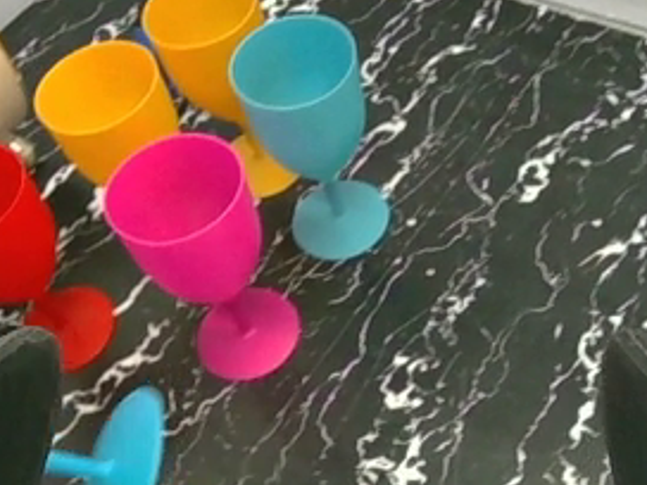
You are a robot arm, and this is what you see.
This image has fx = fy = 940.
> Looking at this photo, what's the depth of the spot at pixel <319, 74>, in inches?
24.5 inches
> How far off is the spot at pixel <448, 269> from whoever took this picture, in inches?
26.4 inches
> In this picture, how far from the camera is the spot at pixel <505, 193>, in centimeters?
69.9 centimeters
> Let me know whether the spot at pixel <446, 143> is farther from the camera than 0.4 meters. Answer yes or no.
Yes
